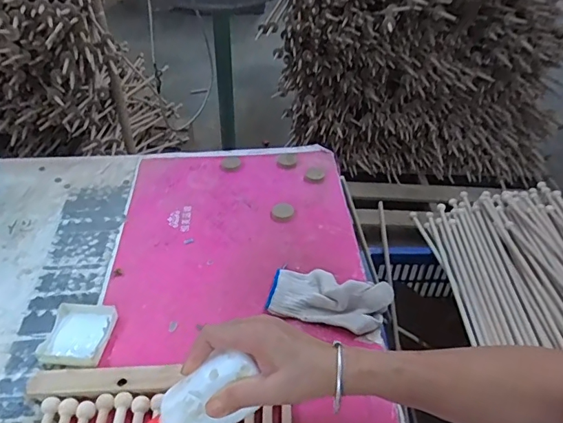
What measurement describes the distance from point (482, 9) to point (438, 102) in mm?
303

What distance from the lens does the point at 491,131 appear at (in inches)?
62.95

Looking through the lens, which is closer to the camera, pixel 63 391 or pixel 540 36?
pixel 63 391

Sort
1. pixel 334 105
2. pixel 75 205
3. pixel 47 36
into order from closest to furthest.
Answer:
pixel 75 205, pixel 47 36, pixel 334 105

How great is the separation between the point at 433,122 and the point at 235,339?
137.2 cm

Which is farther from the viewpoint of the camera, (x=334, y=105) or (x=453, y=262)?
(x=334, y=105)

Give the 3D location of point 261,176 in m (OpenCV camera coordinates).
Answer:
(-0.036, -0.062, 0.808)

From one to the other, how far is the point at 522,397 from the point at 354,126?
1.336m

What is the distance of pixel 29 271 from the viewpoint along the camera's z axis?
63.3 cm

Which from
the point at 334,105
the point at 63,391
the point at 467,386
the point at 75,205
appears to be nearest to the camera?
the point at 467,386

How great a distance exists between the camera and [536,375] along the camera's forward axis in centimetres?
38.4

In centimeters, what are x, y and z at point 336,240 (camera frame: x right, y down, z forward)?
(8.2, 4.4, 68.3)

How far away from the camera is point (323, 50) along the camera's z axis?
4.701 ft

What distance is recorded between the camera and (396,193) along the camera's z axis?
163.2 cm

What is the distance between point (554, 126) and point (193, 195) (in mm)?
1444

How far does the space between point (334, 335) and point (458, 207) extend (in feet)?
2.042

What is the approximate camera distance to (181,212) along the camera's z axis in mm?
727

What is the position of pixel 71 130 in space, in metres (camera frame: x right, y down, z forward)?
(-0.565, -0.218, 1.234)

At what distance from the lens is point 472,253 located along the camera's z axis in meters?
0.955

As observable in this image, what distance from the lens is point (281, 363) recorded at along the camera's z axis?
15.72 inches

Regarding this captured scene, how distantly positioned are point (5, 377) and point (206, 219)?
32.7 centimetres

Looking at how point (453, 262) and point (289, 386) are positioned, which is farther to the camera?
point (453, 262)

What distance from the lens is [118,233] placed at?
0.696 metres
